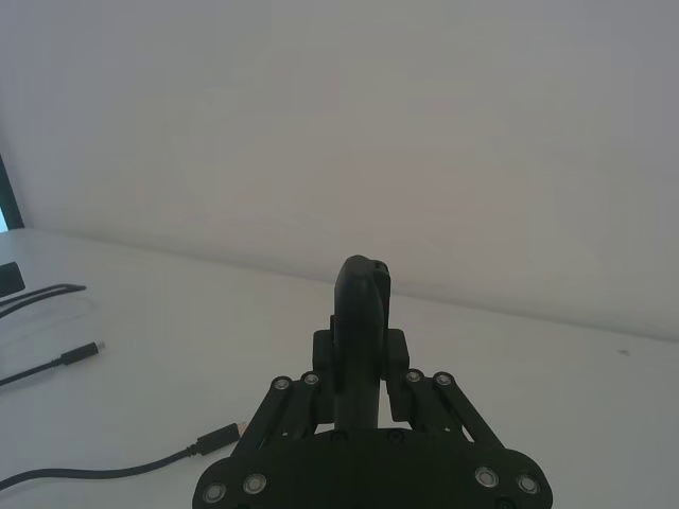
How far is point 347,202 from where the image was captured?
1.644 feet

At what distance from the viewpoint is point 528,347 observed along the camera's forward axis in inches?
16.12

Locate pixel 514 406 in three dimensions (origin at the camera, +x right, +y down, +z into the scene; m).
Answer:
(0.139, 0.123, 0.335)

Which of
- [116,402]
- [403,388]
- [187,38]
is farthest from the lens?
[187,38]

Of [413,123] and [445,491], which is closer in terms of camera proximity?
[445,491]

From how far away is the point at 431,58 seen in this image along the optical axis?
40.8cm

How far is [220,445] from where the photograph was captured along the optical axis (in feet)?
0.940

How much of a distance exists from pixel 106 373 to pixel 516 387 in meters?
0.357

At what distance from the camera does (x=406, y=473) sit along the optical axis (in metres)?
0.100

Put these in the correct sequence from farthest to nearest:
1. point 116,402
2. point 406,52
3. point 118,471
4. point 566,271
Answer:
point 566,271 → point 406,52 → point 116,402 → point 118,471

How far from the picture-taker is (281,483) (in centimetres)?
9.8

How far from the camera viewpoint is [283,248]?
1.830ft

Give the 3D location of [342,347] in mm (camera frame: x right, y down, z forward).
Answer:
(0, 34, 152)

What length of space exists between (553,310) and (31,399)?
50.9 centimetres

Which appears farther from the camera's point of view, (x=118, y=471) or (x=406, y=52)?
(x=406, y=52)

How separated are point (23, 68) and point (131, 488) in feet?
2.000

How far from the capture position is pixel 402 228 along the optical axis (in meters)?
0.490

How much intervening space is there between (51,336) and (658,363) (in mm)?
591

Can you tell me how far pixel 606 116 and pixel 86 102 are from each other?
0.631 metres

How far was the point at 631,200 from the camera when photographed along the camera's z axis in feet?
1.310

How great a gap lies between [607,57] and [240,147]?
395 mm

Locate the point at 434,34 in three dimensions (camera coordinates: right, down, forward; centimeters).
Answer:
(9.0, -21.3, 39.9)
